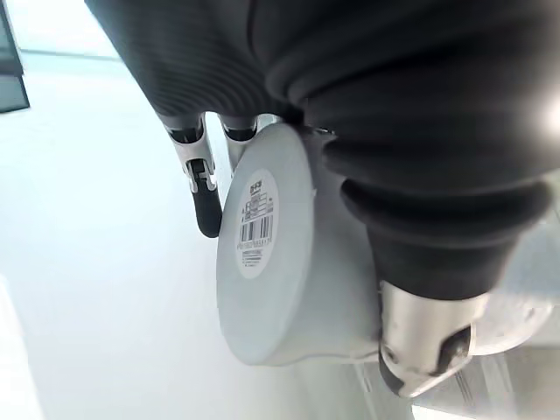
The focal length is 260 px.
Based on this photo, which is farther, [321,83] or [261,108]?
[261,108]

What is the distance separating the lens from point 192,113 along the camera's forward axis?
94 mm

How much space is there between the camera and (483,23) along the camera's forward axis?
0.041 metres

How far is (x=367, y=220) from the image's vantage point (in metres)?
0.066

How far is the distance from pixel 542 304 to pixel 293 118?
0.111 metres

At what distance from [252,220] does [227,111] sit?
1.55 inches

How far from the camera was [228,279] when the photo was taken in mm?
115

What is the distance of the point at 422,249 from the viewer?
61 millimetres

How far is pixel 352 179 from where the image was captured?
0.222ft

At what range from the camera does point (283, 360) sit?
84 millimetres

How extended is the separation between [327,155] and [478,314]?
5.8 cm

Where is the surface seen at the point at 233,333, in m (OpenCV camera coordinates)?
(-0.021, 0.046, 0.104)

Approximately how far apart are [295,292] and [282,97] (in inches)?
2.11

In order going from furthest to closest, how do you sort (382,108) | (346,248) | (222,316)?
(222,316)
(346,248)
(382,108)

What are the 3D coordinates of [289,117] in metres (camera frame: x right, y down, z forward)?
(0.001, -0.035, 0.093)

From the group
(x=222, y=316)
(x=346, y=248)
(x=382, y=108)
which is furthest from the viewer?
(x=222, y=316)

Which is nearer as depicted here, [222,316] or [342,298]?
[342,298]

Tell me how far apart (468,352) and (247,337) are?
0.070 metres

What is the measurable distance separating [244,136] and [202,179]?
0.036 m

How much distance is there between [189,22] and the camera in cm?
6.0

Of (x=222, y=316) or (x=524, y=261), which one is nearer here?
(x=524, y=261)

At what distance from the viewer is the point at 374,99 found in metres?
0.053

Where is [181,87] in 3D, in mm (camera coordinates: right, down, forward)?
(-32, -39, 80)
